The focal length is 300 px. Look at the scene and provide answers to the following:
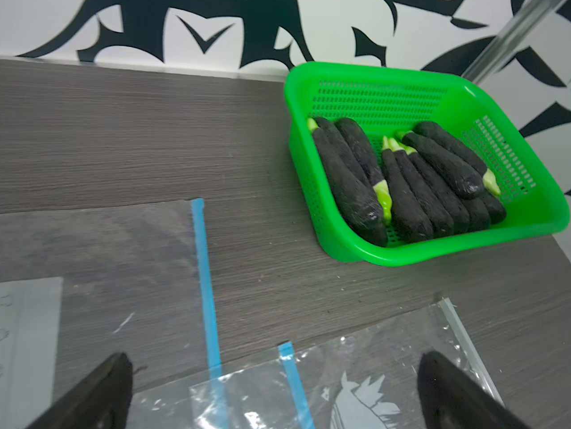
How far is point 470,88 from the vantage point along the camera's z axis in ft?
1.608

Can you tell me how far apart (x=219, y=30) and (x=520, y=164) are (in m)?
0.485

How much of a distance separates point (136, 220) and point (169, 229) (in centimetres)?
3.7

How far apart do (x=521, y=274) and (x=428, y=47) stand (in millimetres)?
414

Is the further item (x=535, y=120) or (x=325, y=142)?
(x=535, y=120)

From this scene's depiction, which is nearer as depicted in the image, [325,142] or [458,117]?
[325,142]

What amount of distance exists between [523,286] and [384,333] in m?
0.272

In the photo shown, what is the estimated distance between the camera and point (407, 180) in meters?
0.447

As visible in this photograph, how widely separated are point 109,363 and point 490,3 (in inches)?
29.12

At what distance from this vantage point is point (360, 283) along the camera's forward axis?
1.249 ft

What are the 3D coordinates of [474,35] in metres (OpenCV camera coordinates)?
(0.371, -0.331, 0.599)

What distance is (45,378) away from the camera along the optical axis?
0.235 m

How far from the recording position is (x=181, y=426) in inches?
9.91

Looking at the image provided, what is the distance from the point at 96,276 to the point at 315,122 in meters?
0.321

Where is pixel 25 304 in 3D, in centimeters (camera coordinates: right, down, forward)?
(-22.7, 7.3, 25.1)

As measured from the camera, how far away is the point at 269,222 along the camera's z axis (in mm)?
377

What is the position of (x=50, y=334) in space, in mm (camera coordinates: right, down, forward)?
(-202, 95, 248)

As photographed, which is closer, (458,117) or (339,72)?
(339,72)

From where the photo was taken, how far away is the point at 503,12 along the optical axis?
57.1 cm

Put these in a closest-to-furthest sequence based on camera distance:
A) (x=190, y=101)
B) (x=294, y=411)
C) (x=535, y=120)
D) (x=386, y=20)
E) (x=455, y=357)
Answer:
(x=294, y=411) < (x=455, y=357) < (x=190, y=101) < (x=386, y=20) < (x=535, y=120)

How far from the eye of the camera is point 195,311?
29.7cm

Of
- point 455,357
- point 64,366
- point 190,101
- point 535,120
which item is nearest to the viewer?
point 64,366

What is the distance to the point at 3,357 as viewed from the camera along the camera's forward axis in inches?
9.09
